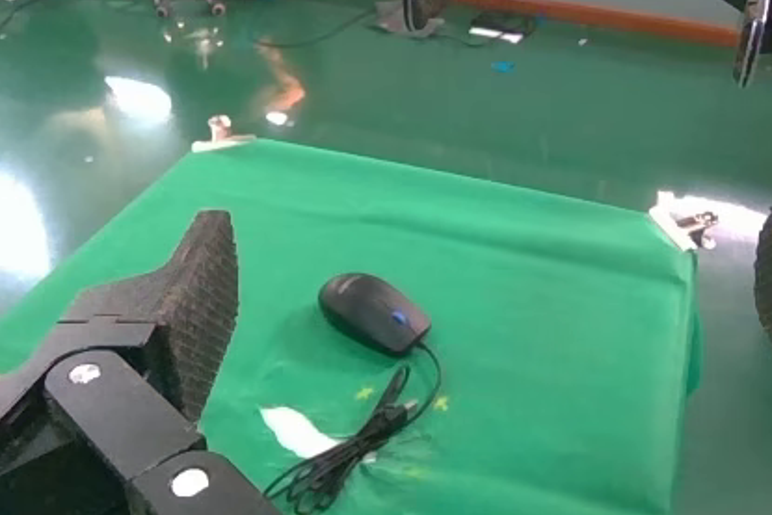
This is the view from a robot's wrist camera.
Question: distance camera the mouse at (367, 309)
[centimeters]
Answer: 70.6cm

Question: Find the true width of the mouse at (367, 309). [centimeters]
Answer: 5.9cm

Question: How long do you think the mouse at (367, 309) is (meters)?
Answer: 0.097m

